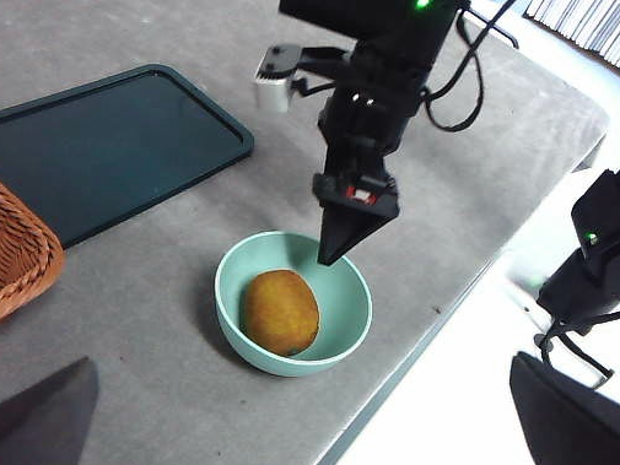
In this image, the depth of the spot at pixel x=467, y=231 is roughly 0.613 meters.
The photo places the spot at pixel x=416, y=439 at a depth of 0.428 meters.
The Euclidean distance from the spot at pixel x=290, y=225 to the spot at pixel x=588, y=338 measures 0.314 meters.
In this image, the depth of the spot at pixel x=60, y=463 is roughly 0.106 meters.
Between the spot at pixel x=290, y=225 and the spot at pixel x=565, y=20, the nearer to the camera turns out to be the spot at pixel x=290, y=225.
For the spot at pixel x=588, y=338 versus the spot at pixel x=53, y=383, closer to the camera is the spot at pixel x=53, y=383.
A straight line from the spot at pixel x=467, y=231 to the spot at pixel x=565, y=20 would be 3.220 meters long.
